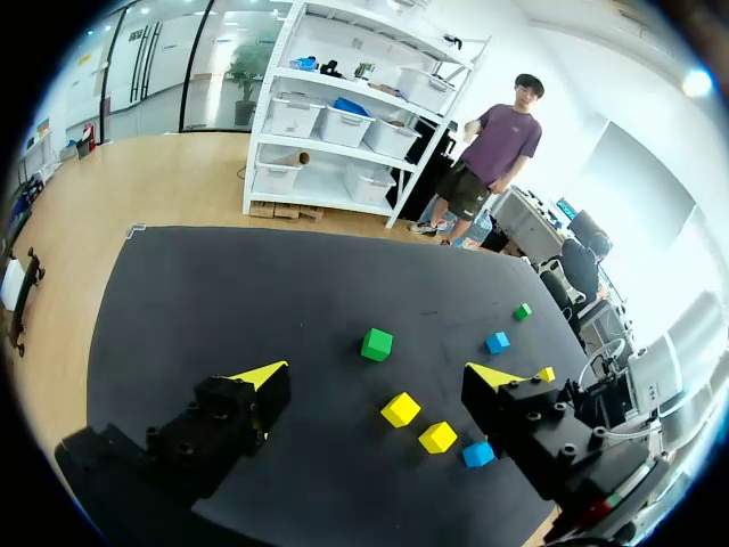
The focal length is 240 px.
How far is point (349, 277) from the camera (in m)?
0.39
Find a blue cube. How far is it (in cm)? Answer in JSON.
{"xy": [480, 452], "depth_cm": 23.0}
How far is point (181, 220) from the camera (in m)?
1.11
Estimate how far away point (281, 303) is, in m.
0.31
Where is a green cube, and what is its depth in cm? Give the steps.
Location: (378, 342)
Opposite edges: (372, 359), (382, 331)
Apparent size = √((382 - 372)² + (359 - 331)²) = 30 px
True size ≈ 3.9 cm
Depth = focal length · true size / apparent size = 240 · 3.9 / 30 = 31.2 cm
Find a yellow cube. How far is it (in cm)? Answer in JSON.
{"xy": [401, 409], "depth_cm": 24.5}
